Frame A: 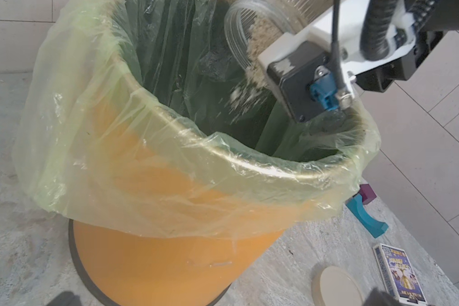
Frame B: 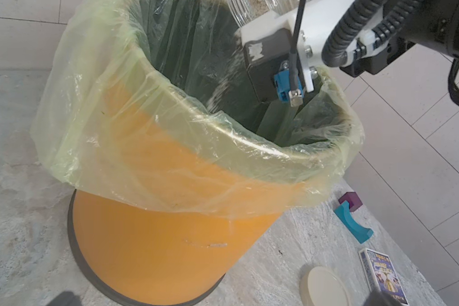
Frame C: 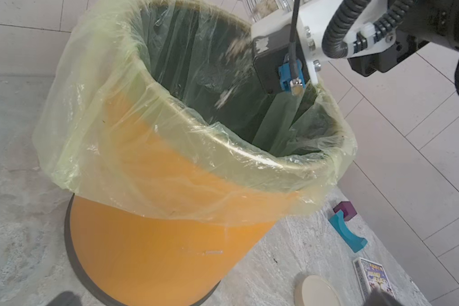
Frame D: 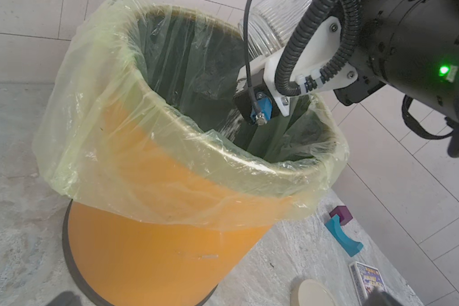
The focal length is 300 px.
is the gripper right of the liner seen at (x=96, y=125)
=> yes
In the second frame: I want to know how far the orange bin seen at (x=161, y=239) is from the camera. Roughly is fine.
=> about 0.26 meters
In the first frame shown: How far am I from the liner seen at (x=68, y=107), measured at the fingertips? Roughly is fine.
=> about 0.14 meters
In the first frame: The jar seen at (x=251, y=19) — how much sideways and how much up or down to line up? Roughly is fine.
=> right 0.02 meters, up 0.05 meters
